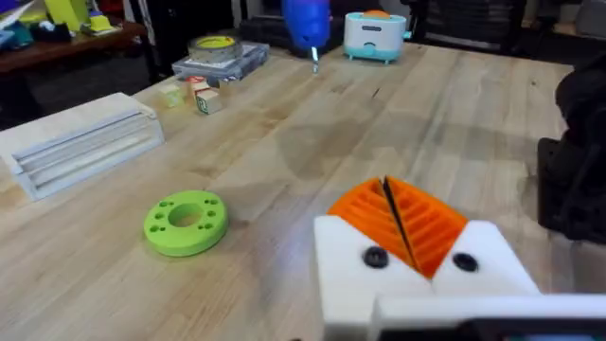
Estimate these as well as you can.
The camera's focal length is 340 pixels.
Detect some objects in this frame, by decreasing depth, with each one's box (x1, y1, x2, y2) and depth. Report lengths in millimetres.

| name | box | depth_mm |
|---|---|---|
| black office chair | [401, 0, 526, 54] | 1533 |
| toy toaster | [344, 10, 411, 64] | 758 |
| clear plastic case | [172, 42, 269, 86] | 755 |
| tape roll | [188, 35, 242, 63] | 696 |
| wooden toy block | [160, 84, 184, 108] | 620 |
| wooden toy block | [195, 89, 223, 115] | 592 |
| white wooden box | [0, 93, 164, 201] | 447 |
| green plastic ring | [144, 190, 227, 257] | 393 |

